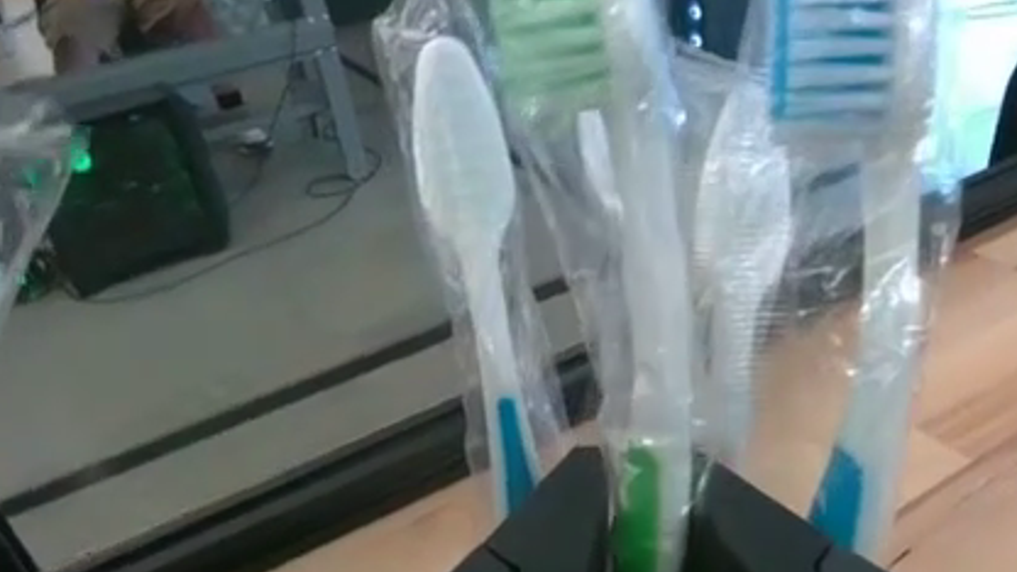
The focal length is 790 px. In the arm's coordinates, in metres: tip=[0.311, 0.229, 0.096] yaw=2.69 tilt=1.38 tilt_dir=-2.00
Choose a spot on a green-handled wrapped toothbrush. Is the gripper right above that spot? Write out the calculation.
Green-handled wrapped toothbrush: pixel (653, 257)
Spot straight below the gripper: (637, 475)
Gap right in the picture ≈ 0.003 m
Gap up in the picture ≈ -0.011 m, ignoring height (the point only appears above the landing spot because of the viewpoint)
Picture right, in the arm's axes = (cos(yaw), sin(yaw)) = (cos(2.69), sin(2.69)) = (-0.900, 0.436)
Picture up, in the arm's axes = (-sin(yaw), cos(yaw)) = (-0.436, -0.900)
Move = gap right · picture right + gap up · picture up = 0.003 · (-0.900, 0.436) + (-0.011) · (-0.436, -0.900) = (0.002, 0.011) m
Target = tip + move = (0.311, 0.229) + (0.002, 0.011) = (0.313, 0.240) m
Length of the move = √(0.002² + 0.011²) = 0.011 m
Lined up (within 0.02 m)? 0.011 < 0.02, so yes
